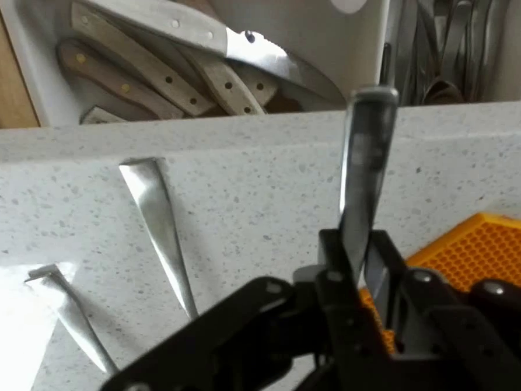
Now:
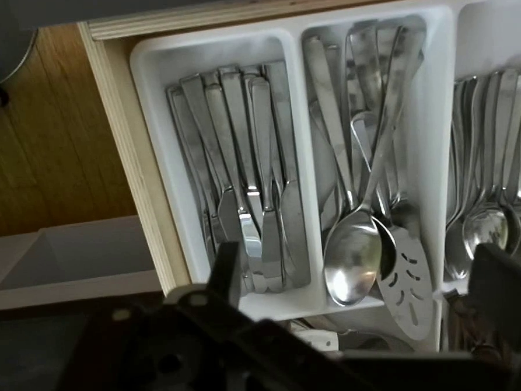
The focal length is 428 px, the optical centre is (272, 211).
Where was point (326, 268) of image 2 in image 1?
out of view
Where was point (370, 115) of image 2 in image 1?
out of view
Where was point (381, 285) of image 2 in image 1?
out of view
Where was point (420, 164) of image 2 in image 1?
out of view
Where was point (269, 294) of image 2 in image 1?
out of view
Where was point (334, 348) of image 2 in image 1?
[224, 47]
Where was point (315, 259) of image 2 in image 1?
out of view
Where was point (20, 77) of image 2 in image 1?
out of view
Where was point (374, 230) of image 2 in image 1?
out of view
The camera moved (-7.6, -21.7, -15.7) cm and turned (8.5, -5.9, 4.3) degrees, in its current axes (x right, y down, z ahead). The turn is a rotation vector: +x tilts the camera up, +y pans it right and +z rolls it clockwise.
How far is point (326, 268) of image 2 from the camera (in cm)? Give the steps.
Match in image 1: out of view, so can't triangulate
Depth ≈ 40.4 cm
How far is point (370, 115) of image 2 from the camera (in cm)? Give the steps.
Match in image 1: out of view, so can't triangulate
Depth ≈ 36.8 cm
